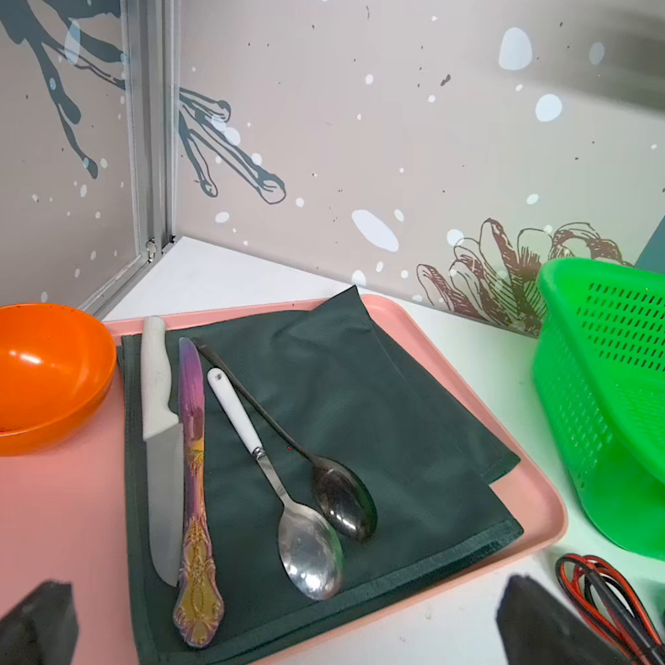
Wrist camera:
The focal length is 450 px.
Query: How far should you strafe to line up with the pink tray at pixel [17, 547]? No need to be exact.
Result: 6 in left
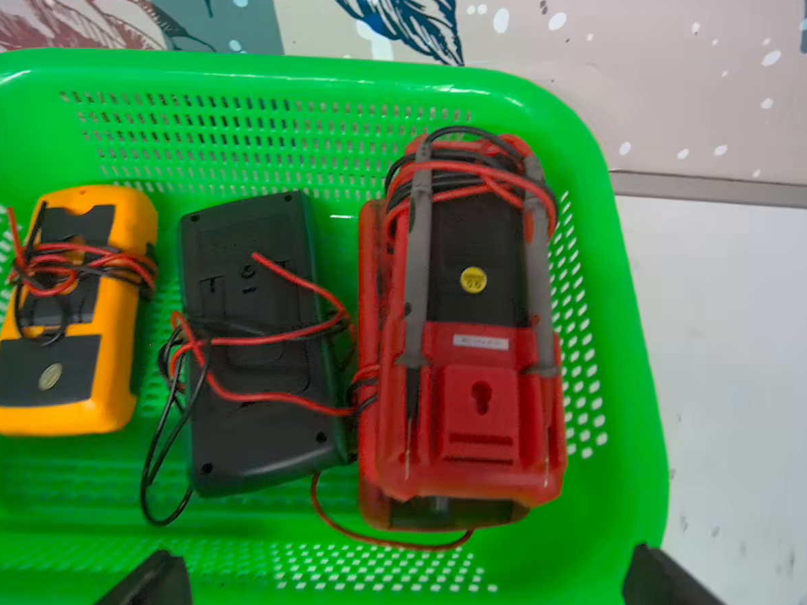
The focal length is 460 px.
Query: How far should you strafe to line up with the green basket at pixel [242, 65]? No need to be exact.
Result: 4 in left
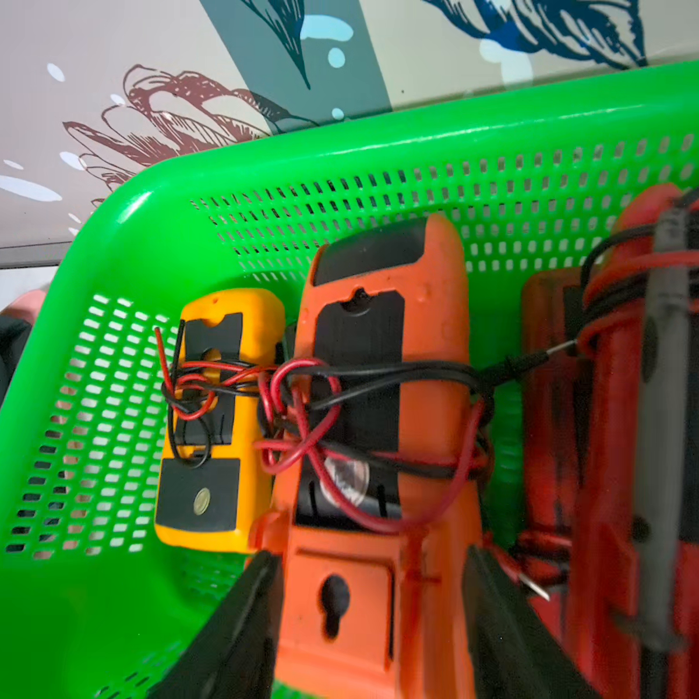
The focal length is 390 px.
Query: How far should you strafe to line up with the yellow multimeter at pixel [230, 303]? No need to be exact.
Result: 3 in left
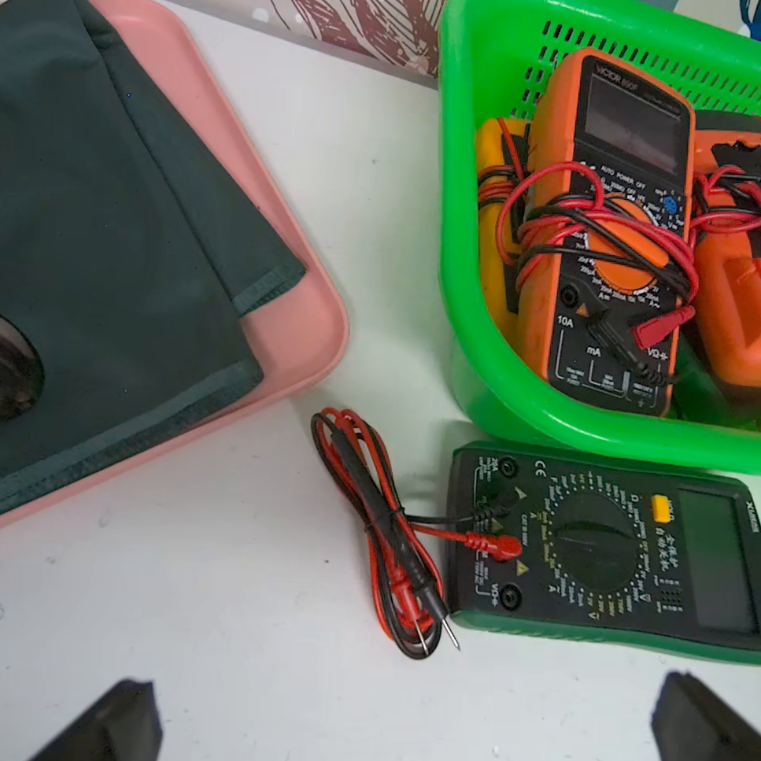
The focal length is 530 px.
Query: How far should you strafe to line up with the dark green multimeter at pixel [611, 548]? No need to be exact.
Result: 4 in right
